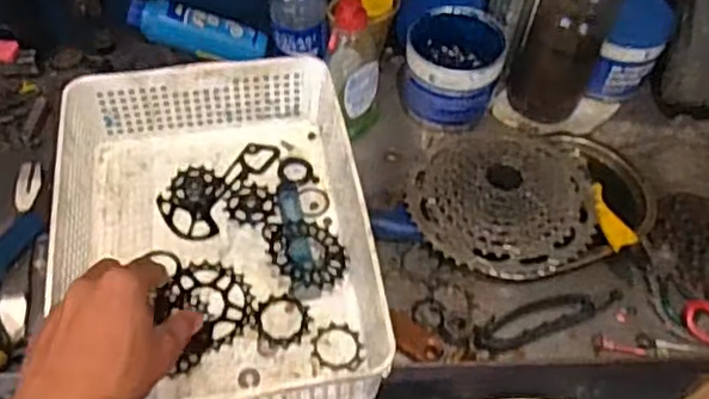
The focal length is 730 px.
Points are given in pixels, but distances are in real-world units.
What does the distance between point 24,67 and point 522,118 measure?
0.56 metres

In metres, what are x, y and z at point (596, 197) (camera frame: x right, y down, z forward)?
(0.230, -0.002, 0.704)

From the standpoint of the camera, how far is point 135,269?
46.0 centimetres

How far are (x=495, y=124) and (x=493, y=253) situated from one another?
207 millimetres

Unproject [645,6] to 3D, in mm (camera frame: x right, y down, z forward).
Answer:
(311, -207, 794)

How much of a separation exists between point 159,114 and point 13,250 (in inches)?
7.27

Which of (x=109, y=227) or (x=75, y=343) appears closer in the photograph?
(x=75, y=343)

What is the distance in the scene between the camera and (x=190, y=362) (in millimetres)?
585

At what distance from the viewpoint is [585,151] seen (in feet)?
2.45

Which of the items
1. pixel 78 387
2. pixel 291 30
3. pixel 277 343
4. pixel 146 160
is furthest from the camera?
pixel 291 30

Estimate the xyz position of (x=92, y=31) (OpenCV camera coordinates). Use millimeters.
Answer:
(-298, -191, 817)

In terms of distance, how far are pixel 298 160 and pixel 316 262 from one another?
0.13 metres

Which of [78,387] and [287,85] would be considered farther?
[287,85]

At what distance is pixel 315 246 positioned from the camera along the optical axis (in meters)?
0.64

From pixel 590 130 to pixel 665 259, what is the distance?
171mm

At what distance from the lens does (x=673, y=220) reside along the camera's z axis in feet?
2.35

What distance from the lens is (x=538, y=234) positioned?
664 millimetres

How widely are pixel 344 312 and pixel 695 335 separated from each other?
303 mm

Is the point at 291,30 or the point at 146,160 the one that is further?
the point at 291,30

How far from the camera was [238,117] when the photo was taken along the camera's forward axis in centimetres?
73.4

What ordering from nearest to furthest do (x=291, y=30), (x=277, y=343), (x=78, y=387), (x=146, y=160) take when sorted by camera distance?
(x=78, y=387) → (x=277, y=343) → (x=146, y=160) → (x=291, y=30)

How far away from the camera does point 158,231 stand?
660 mm

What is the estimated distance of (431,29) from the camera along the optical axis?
0.81 metres
